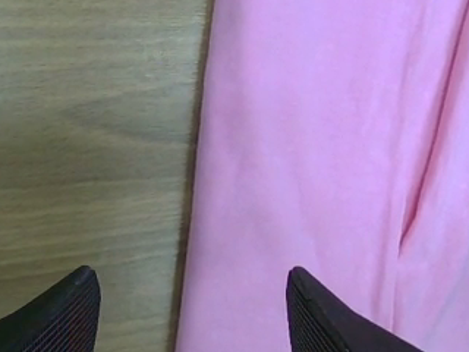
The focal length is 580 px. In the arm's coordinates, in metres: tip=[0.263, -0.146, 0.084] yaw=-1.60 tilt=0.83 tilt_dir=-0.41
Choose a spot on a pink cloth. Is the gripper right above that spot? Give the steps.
Pink cloth: pixel (425, 15)
Going straight down, the gripper lands at: (124, 239)
Offset right in the picture ≈ 0.132 m
Offset up in the picture ≈ 0.090 m
Picture right, in the arm's axes = (cos(yaw), sin(yaw)) = (cos(-1.60), sin(-1.60)) = (-0.029, -1.000)
Picture up, in the arm's axes = (-sin(yaw), cos(yaw)) = (1.000, -0.029)
Move = offset right · picture right + offset up · picture up = 0.132 · (-0.029, -1.000) + 0.090 · (1.000, -0.029) = (0.086, -0.135) m
Goal = tip + move = (0.263, -0.146) + (0.086, -0.135) = (0.349, -0.281) m
Distance to move = √(0.086² + (-0.135)²) = 0.160 m
Lined up (within 0.02 m)? 0.160 ≥ 0.02, so no
